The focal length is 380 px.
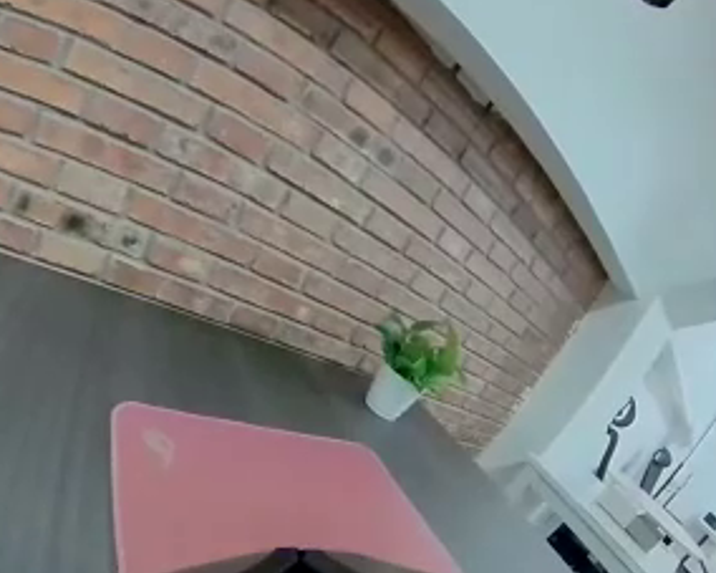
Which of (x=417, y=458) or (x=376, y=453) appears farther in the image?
(x=417, y=458)

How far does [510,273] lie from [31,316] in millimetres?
1113

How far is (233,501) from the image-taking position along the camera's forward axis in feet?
1.019

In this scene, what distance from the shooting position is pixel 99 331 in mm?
445

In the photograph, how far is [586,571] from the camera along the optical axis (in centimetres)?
159.5

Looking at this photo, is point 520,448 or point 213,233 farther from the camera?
point 520,448

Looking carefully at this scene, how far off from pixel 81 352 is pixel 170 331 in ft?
0.612

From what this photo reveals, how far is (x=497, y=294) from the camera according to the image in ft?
3.622

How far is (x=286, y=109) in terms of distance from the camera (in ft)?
2.132

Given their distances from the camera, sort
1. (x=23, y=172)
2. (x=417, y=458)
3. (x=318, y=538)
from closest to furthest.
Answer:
1. (x=318, y=538)
2. (x=23, y=172)
3. (x=417, y=458)

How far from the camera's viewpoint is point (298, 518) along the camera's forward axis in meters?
0.340

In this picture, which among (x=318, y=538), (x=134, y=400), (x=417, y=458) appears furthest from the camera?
(x=417, y=458)

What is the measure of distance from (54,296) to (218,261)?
0.965ft

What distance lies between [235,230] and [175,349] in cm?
25.3

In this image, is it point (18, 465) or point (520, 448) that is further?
point (520, 448)

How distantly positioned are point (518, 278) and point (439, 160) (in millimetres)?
472

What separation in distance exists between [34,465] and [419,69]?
0.866m

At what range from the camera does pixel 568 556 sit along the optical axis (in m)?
1.683

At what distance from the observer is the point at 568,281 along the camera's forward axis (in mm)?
1266

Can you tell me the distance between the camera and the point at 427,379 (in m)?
0.743

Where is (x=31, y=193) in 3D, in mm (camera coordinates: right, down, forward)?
(-503, -175, 479)

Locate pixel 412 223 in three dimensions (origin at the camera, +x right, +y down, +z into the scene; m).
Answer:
(0.121, -0.141, 0.866)

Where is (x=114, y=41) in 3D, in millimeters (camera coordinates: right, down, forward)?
(-346, -393, 479)
